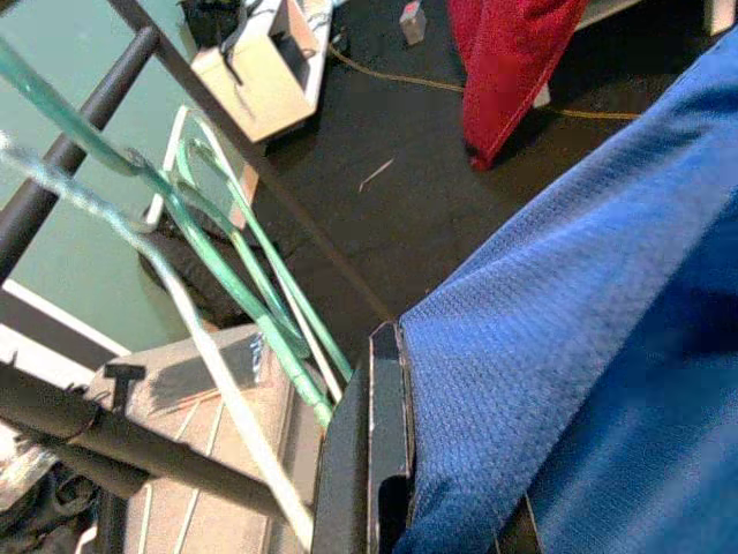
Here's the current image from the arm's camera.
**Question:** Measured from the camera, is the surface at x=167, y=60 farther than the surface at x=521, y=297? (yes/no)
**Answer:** Yes

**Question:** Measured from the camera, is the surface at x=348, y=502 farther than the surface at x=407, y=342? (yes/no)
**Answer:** No

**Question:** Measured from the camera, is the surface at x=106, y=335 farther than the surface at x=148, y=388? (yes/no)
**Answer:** Yes

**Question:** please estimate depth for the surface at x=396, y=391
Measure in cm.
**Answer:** 7.3 cm

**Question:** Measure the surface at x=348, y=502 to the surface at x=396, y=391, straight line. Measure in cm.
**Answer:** 1.8 cm

